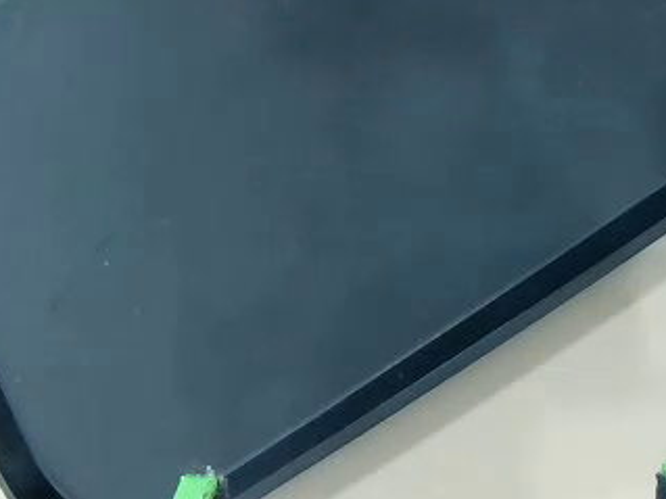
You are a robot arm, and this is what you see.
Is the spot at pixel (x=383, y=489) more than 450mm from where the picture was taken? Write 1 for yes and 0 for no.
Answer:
0
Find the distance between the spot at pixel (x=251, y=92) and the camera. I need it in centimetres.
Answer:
28.1cm or so.
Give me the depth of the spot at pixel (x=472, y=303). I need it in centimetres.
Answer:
Looks like 24.7cm.
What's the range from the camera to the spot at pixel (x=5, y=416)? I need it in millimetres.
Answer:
It's about 283mm away.
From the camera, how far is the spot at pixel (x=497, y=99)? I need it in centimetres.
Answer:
Approximately 25.6cm.
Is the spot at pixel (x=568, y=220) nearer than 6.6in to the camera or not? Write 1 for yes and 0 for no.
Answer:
0
